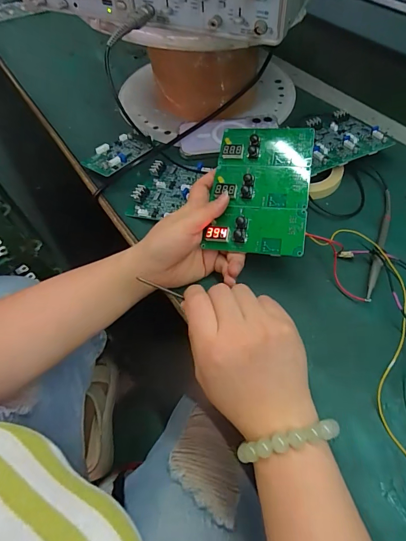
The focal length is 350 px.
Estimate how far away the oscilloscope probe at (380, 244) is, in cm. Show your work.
Edges: (390, 192), (369, 301)
Physical span ≈ 13.0 cm
Span in pixels = √((390 - 369)² + (301 - 192)²) = 111 px
Distance from the camera = focal length × physical span / span in pixels = 350 × 13.0 / 111 = 41.0 cm
